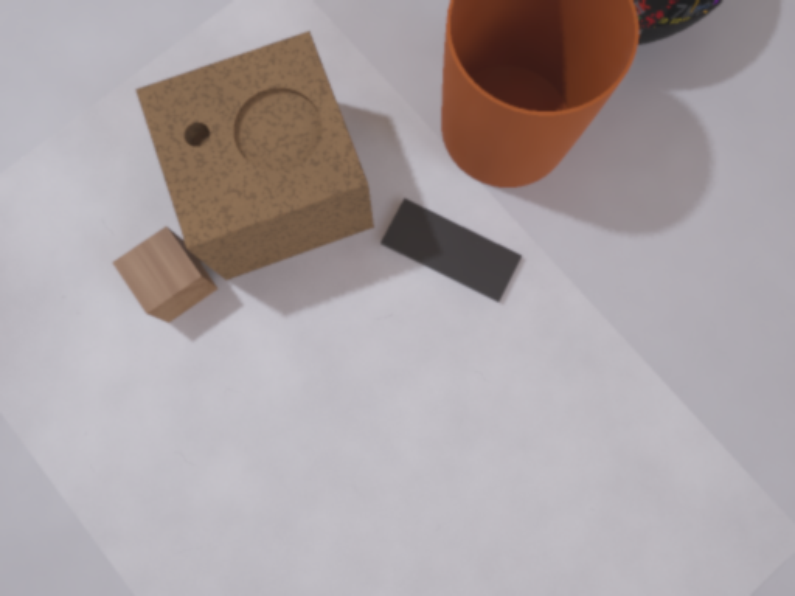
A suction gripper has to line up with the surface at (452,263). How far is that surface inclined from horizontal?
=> 0°.
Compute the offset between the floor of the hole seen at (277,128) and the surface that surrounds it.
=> 3 mm.
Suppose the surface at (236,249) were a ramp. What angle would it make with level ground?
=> 90°.
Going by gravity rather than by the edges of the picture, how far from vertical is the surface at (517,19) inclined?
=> 2°.
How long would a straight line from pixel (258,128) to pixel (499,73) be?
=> 129 mm.
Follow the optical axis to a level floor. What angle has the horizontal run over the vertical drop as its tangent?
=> 10°.
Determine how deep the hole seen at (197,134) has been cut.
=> 9 mm.
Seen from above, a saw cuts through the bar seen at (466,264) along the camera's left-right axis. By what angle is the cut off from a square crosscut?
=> 62°.
